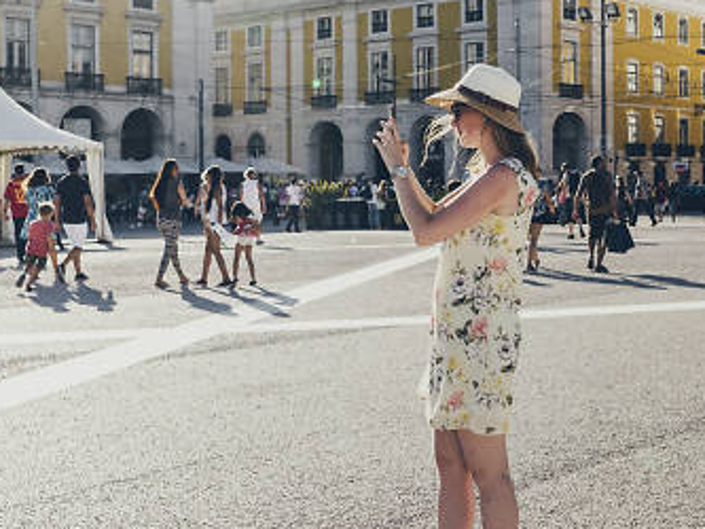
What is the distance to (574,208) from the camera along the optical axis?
88.6 feet

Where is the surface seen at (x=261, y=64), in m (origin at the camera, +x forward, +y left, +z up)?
(65.78, 4.62, 10.23)

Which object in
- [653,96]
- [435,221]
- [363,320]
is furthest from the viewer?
[653,96]

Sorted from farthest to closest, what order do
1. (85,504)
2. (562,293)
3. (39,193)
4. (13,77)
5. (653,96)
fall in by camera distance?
(653,96) > (13,77) > (39,193) > (562,293) > (85,504)

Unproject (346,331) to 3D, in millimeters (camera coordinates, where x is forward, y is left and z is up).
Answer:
(11063, 50, -570)

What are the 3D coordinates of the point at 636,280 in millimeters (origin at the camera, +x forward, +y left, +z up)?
(16000, -3571, -200)

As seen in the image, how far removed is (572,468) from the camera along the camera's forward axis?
5.74m

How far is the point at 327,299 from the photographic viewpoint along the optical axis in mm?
14070

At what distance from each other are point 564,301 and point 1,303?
6.00m

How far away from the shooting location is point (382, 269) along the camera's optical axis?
718 inches

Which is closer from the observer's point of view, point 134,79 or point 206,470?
point 206,470

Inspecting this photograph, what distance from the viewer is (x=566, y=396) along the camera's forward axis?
24.9ft

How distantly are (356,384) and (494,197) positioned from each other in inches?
182

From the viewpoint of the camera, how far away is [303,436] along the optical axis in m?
6.52

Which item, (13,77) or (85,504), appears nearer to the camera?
(85,504)

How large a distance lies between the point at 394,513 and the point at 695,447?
1.82m

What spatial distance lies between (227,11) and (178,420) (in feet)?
203

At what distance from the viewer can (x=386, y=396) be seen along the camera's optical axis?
768 centimetres

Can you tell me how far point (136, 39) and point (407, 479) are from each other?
4947 centimetres

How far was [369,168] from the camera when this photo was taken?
2348 inches

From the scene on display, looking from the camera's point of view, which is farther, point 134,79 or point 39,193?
point 134,79

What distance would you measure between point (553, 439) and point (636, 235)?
23.5 meters

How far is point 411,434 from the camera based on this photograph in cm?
654
